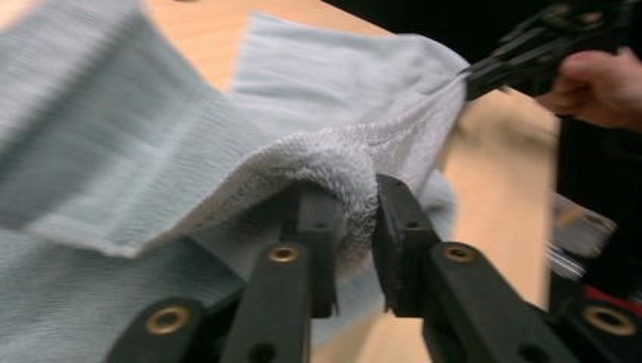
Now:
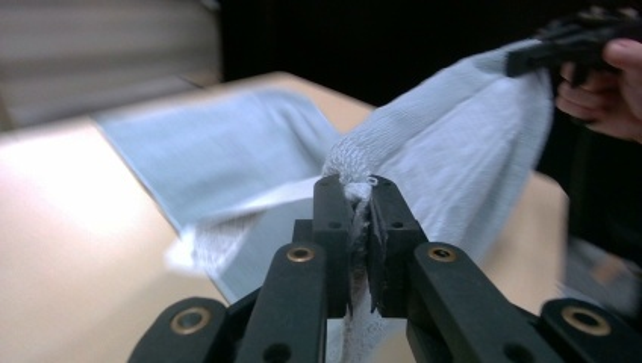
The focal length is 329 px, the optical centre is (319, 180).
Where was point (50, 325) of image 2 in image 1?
out of view
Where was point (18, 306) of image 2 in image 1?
out of view
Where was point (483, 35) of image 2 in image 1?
out of view
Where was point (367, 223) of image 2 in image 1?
on the gripper
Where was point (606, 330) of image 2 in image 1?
on the gripper
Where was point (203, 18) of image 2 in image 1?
out of view
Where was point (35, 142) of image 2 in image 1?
out of view
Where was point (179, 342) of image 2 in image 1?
on the gripper
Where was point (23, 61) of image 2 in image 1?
out of view
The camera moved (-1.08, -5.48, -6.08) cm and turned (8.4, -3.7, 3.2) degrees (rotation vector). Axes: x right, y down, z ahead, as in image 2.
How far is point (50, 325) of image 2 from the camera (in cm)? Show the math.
Match in image 1: out of view, so can't triangulate
Depth ≈ 22.7 cm
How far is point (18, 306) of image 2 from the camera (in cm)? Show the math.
Match in image 1: out of view, so can't triangulate
Depth ≈ 23.3 cm
